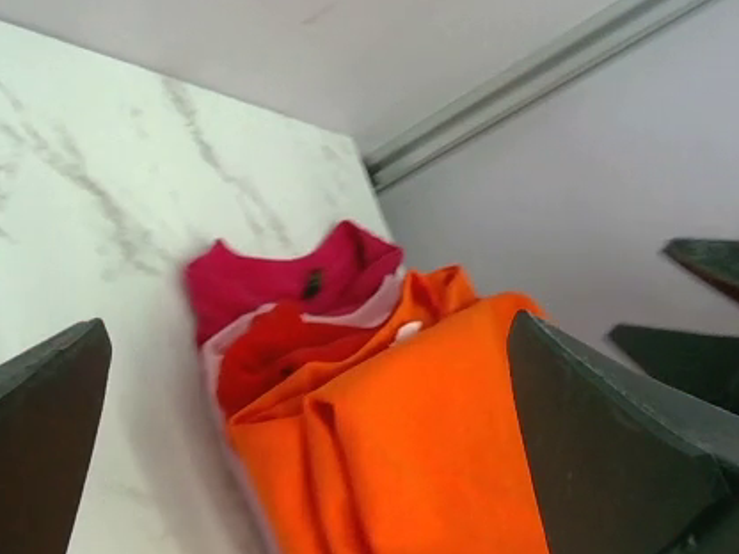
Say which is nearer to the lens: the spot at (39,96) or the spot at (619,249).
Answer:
the spot at (39,96)
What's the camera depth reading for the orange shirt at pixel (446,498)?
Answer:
276 millimetres
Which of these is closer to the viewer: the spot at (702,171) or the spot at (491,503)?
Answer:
the spot at (491,503)
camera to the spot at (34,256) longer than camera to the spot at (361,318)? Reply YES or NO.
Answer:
NO
